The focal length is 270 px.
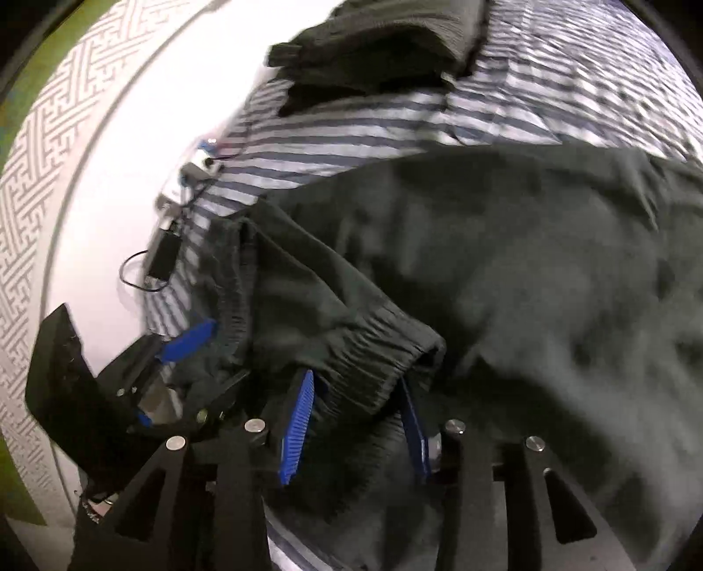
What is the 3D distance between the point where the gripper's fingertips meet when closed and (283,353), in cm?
3.7

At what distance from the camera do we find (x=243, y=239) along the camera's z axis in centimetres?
16.4

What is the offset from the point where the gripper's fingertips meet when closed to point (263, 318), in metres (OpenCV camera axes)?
(-0.053, -0.028, 0.021)

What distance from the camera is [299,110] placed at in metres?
0.24

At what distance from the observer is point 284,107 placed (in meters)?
0.25

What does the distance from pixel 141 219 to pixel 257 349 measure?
0.42 meters

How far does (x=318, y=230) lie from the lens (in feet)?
0.53

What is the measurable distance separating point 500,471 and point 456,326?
0.07 m

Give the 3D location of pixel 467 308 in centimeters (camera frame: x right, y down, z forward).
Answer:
(5.1, 0.2, 11.2)

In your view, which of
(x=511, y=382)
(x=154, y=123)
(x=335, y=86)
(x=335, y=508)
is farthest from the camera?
(x=154, y=123)

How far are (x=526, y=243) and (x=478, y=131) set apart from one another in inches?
3.18

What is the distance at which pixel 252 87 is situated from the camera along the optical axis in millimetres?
362

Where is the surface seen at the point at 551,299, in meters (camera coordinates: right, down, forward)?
(0.085, -0.001, 0.092)

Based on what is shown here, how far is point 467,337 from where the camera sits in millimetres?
108

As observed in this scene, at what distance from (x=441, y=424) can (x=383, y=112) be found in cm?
21.0

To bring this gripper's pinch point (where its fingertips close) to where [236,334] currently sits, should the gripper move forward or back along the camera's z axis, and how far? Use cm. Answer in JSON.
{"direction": "forward", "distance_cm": 2.9}

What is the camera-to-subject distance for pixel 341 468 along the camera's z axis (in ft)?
0.39

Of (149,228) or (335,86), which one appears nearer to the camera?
(335,86)

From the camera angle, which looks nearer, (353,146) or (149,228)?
(353,146)

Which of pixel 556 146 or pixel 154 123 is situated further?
pixel 154 123

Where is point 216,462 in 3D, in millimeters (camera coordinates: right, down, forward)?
(-39, 46, 60)

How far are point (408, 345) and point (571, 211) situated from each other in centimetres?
10.3

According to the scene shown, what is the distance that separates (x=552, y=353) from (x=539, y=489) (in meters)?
0.06

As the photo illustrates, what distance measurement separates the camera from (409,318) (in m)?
0.11

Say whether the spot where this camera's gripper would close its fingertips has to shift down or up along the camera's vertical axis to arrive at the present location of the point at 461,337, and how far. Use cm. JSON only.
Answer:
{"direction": "up", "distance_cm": 2.1}

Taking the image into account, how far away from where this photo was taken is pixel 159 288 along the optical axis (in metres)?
0.33

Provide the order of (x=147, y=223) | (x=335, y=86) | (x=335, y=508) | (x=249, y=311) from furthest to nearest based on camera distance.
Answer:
(x=147, y=223), (x=335, y=86), (x=249, y=311), (x=335, y=508)
